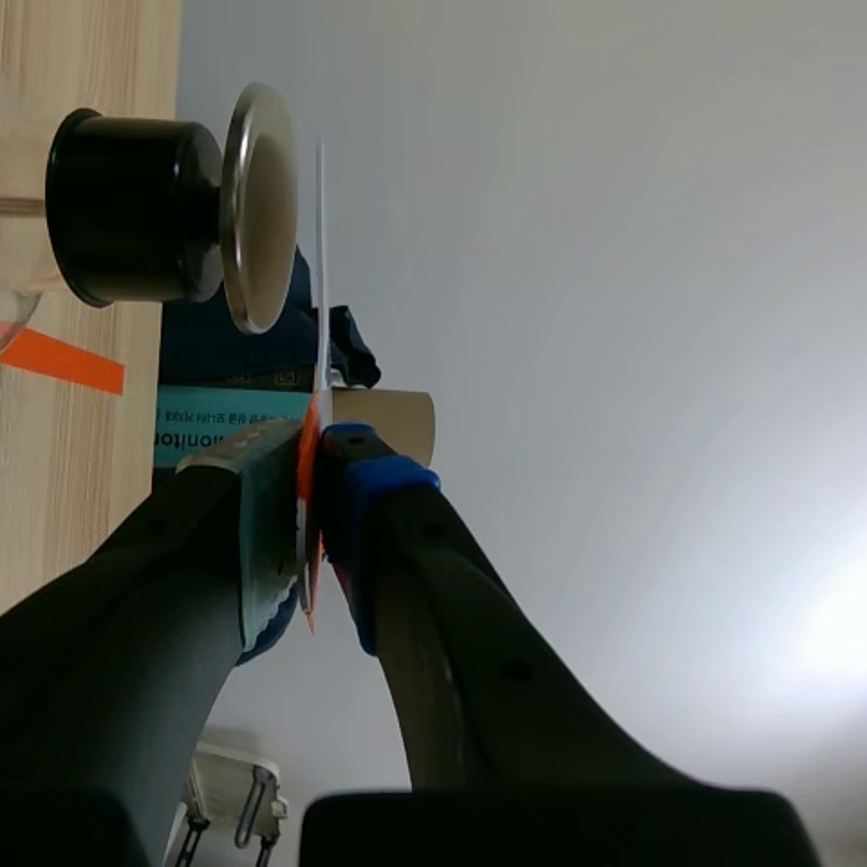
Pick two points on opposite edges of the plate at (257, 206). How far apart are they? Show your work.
Real span ~ 4.7 cm
Opposite edges: (258, 83), (258, 333)
Span in pixels = 333 - 83 = 250 px
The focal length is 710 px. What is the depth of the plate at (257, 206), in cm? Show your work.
Depth = focal length * real span / span in pixels = 710 * 4.7 / 250 = 13.3 cm
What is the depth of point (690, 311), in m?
1.015
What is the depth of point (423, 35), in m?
0.834
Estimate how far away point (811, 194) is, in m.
0.909
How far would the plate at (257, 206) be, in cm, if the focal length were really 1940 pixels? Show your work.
Depth = focal length * real span / span in pixels = 1940 * 4.7 / 250 = 36.5 cm
